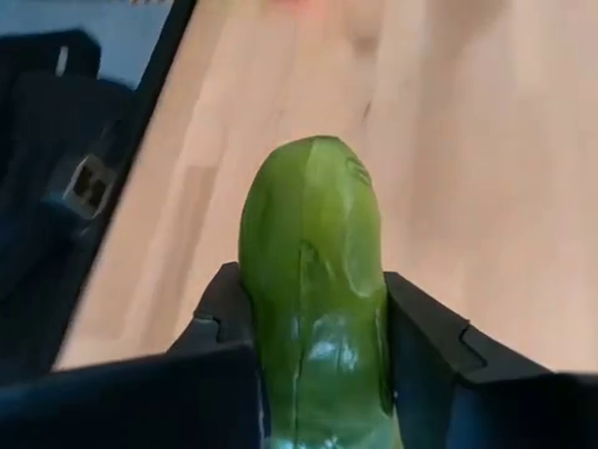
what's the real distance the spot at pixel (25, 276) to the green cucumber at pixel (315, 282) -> 40.5 cm.
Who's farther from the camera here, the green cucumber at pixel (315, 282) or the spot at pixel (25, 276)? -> The spot at pixel (25, 276).
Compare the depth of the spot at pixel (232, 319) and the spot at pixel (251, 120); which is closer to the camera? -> The spot at pixel (232, 319).
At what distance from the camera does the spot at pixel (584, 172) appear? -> 35.3 cm.
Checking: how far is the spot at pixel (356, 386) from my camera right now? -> 8.1 cm.
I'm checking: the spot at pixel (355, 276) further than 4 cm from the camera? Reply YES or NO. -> YES.
